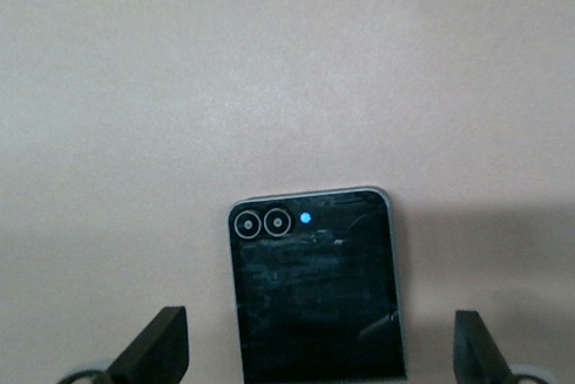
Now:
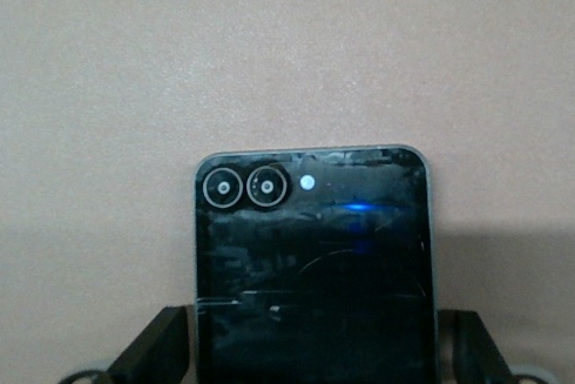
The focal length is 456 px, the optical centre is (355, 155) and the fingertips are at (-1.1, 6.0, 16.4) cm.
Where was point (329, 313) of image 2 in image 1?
[326, 307]
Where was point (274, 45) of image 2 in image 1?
[275, 115]
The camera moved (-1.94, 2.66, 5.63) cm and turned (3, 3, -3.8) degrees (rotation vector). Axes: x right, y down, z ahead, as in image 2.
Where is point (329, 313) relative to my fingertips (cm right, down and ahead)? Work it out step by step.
Match in image 1: (326, 307)
Lens distortion: small
Without the rotation = (326, 307) rotated by (-3, -3, 3.8) degrees = (290, 332)
Parallax in x = 290 − 329 = -39 px
Pixels from centre = 290 − 355 = -65 px
Depth = (focal length × move right − pixels from centre × move ahead) ÷ parallax = (456 × (-1.94) − (-65) × 5.63) ÷ (-39) = (-884.64 − (-365.95)) ÷ (-39) = -518.69 ÷ (-39) = 13.3 cm
Right of the camera = (x − centre x) × depth ÷ focal length = (329 − 355) × 13.3 ÷ 456 = -0.8 cm
Down from the camera = (y − centre y) × depth ÷ focal length = (313 − 155) × 13.3 ÷ 456 = 4.6 cm
Offset = (right, down, depth) − fingertips = (-0.8, 4.6, 13.3) − (-1.1, 6.0, 16.4) = (0.3, -1.4, -3.1) cm
If I closed now, would that point be between the fingertips? maybe
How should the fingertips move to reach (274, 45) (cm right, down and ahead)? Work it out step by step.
Match in image 1: (275, 115)
Lens distortion: small
Without the rotation = (275, 115) rotated by (-3, -3, 3.8) degrees = (253, 133)
Parallax in y = 133 − 45 = 88 px
Pixels from centre = 133 − 155 = -22 px
Depth = (focal length × move down − pixels from centre × move ahead) ÷ parallax = (456 × 2.66 − (-22) × 5.63) ÷ 88 = (1212.96 − (-123.86)) ÷ 88 = 1336.82 ÷ 88 = 15.2 cm
Right of the camera = (x − centre x) × depth ÷ focal length = (274 − 355) × 15.2 ÷ 456 = -2.7 cm
Down from the camera = (y − centre y) × depth ÷ focal length = (45 − 155) × 15.2 ÷ 456 = -3.7 cm
Offset = (right, down, depth) − fingertips = (-2.7, -3.7, 15.2) − (-1.1, 6.0, 16.4) = (-1.6, -9.7, -1.2) cm
If I closed now, would that point be between the fingertips? no
